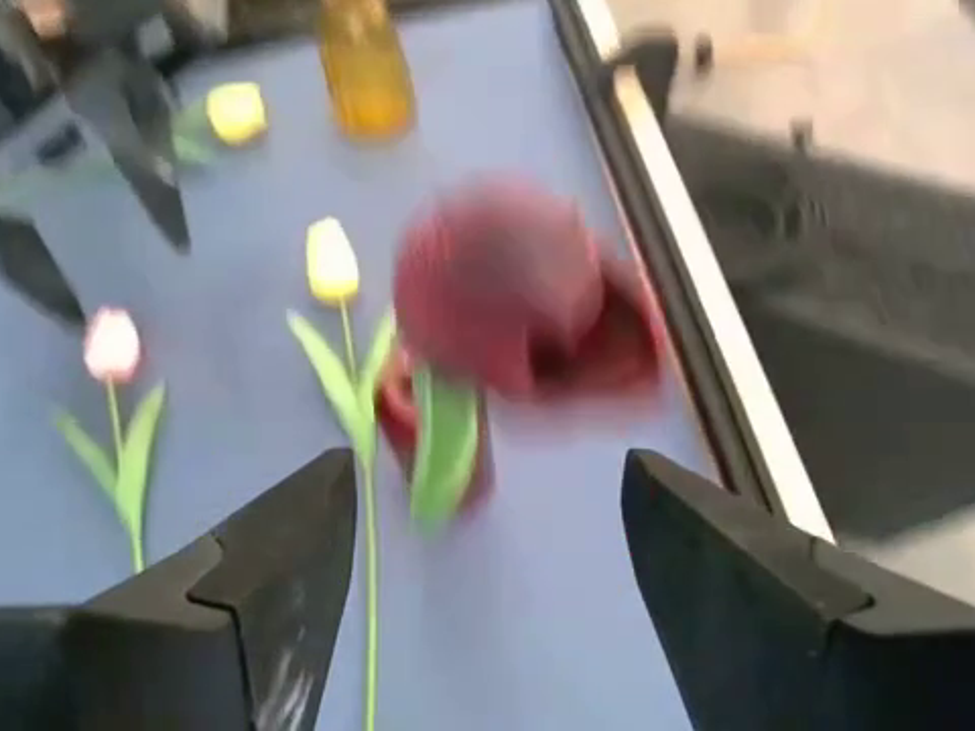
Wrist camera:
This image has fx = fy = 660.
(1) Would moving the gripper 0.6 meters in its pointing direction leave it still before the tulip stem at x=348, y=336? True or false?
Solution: False
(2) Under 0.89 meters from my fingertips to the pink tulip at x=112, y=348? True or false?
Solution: True
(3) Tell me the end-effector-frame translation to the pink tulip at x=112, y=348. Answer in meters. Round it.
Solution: left 0.22 / down 0.08 / forward 0.31
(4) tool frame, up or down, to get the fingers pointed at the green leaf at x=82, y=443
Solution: down
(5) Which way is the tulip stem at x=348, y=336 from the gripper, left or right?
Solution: left
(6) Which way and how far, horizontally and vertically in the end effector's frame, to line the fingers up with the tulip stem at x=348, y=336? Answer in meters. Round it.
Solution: left 0.07 / down 0.08
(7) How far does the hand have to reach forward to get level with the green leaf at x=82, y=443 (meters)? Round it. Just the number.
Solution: 0.28
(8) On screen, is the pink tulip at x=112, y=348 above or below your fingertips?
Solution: Above
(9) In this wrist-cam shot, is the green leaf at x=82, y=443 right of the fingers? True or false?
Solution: False
